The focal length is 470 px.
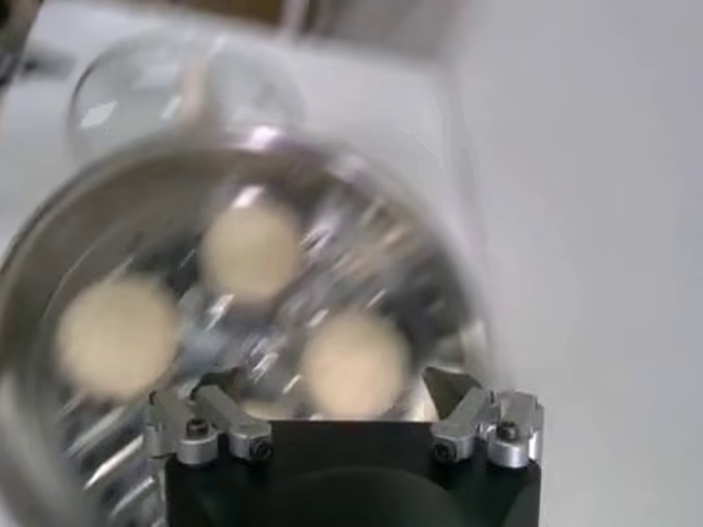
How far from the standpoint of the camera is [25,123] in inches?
20.41

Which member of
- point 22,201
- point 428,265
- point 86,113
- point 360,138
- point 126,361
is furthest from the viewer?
point 360,138

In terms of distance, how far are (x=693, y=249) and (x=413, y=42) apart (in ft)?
2.193

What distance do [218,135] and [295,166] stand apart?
6.1cm

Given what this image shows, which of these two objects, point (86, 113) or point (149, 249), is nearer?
point (149, 249)

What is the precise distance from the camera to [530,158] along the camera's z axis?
1.898 feet

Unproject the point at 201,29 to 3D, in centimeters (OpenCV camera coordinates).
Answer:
(-21.7, -33.6, 65.7)

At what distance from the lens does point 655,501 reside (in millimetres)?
439

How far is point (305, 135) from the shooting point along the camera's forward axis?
62.8 cm

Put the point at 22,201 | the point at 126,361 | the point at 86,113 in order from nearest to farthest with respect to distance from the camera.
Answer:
the point at 126,361
the point at 22,201
the point at 86,113

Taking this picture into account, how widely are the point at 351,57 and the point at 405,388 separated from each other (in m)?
0.576

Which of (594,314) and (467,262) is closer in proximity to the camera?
(594,314)

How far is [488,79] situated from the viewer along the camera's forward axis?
675mm

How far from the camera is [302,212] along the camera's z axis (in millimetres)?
357

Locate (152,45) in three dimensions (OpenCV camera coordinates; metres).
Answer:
(-0.271, -0.297, 0.616)

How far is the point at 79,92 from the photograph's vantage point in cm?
55.6

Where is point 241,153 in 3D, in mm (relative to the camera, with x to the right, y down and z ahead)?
(-81, -80, 337)

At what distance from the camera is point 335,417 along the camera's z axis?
12.22 inches

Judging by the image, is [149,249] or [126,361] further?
[149,249]

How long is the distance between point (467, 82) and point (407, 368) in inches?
21.74

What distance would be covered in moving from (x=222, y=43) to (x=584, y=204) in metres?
0.518

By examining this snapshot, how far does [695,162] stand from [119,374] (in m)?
0.483

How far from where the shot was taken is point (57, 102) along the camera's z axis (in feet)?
1.781
